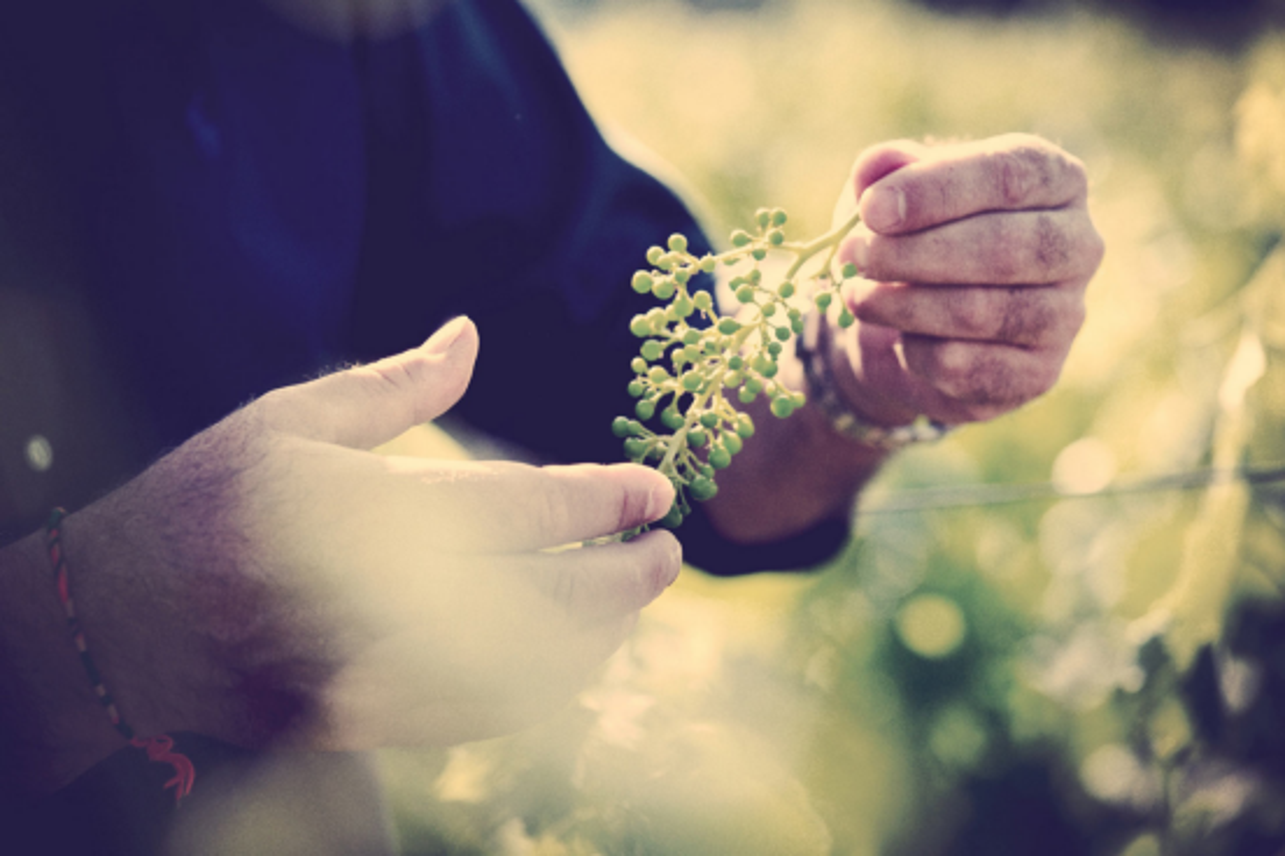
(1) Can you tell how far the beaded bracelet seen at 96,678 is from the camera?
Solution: The camera is 0.271 m from the beaded bracelet seen at 96,678.
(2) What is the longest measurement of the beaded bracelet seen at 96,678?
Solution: 0.083 m.
